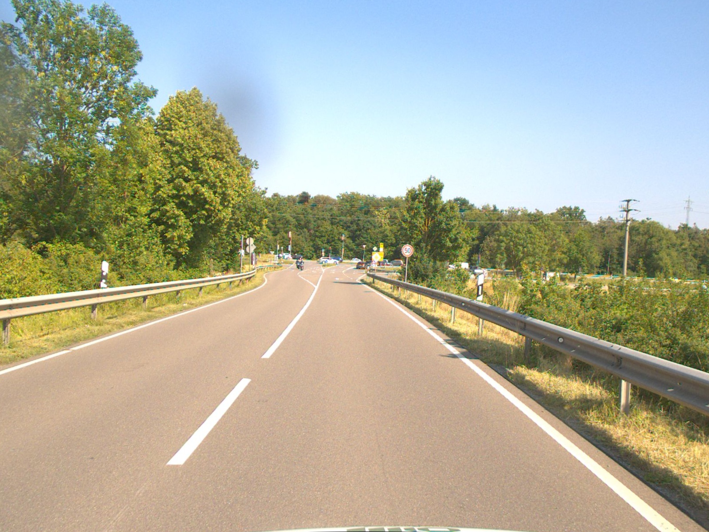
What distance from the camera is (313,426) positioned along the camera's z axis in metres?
6.69

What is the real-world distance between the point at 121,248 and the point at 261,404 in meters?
21.6

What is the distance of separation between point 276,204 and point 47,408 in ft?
151

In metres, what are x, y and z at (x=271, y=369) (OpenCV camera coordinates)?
(-1.17, 1.41, 10.19)

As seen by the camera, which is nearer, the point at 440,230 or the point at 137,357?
the point at 137,357

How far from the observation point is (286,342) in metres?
13.6

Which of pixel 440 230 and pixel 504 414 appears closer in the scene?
pixel 504 414

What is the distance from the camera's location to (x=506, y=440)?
6233 millimetres

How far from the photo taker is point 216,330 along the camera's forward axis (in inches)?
624

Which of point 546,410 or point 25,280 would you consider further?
point 25,280

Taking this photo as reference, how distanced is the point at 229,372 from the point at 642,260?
49.0 feet

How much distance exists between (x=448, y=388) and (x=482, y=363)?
235 centimetres

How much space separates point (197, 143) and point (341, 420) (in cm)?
3089

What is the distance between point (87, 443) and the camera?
19.9 ft

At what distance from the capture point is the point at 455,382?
9284 mm

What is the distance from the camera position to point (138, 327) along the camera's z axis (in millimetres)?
15986

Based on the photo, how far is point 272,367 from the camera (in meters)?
10.3

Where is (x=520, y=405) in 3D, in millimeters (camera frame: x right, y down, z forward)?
(1782, 1429, 7662)

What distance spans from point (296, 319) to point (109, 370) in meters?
9.08

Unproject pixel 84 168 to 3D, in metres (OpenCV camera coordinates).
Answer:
(-8.06, -2.77, 21.46)

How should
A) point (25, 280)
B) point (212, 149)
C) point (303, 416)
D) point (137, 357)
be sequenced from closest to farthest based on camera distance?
point (303, 416), point (137, 357), point (25, 280), point (212, 149)

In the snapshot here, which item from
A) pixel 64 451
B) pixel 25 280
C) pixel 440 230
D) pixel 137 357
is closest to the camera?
pixel 64 451

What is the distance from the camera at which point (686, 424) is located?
26.4 feet
